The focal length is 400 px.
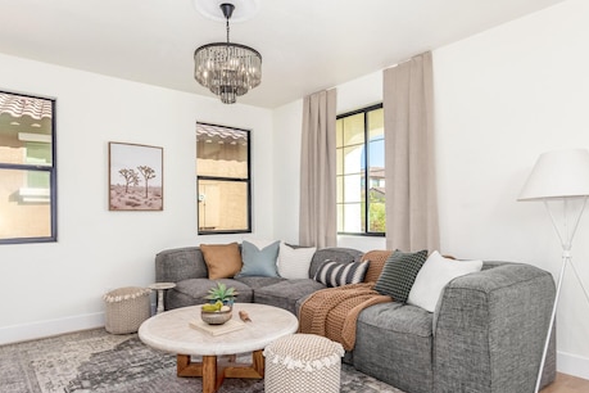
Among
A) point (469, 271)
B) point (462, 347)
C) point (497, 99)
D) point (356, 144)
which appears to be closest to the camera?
point (462, 347)

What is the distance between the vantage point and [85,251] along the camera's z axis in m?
3.96

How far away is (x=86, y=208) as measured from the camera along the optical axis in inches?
157

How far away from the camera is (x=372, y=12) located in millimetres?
2962

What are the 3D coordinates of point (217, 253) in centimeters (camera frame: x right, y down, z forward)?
(-84, 63, 434)

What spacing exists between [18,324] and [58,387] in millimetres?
1381

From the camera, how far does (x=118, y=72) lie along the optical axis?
4.06 m

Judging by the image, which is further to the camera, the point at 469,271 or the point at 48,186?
the point at 48,186

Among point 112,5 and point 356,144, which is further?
point 356,144

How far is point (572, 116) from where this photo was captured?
2848 millimetres

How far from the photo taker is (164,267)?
162 inches

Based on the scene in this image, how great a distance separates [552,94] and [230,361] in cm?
298

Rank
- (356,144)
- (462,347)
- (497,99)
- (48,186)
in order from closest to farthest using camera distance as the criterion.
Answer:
1. (462,347)
2. (497,99)
3. (48,186)
4. (356,144)

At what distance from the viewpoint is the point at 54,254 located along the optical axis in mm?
3776

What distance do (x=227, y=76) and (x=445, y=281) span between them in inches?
78.4

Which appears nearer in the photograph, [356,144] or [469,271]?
[469,271]

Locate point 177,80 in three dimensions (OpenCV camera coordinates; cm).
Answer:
(-125, -123, 431)

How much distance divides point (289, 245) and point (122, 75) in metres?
2.53

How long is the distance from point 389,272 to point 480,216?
907 mm

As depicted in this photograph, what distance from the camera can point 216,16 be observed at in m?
2.84

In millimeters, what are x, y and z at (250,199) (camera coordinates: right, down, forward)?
(-583, 51, 5341)

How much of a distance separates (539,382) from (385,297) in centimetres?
105

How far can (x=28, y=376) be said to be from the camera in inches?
107
